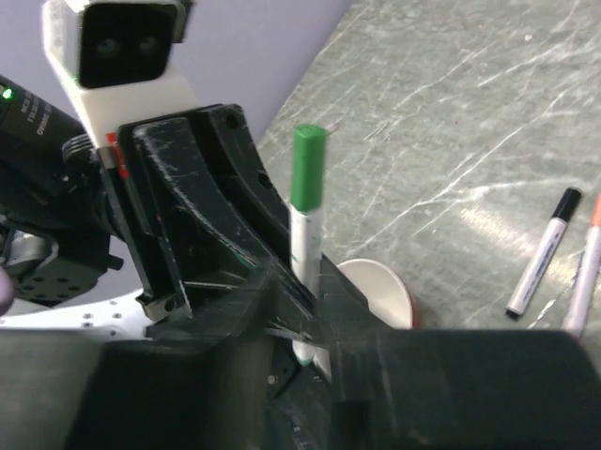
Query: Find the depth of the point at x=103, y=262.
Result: 24.6 cm
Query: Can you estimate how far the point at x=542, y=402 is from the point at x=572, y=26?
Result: 46.6 cm
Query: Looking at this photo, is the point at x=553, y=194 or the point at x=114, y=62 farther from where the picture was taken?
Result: the point at x=553, y=194
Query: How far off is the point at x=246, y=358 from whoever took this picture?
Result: 9.8 cm
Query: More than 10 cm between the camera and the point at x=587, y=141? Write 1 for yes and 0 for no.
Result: 1
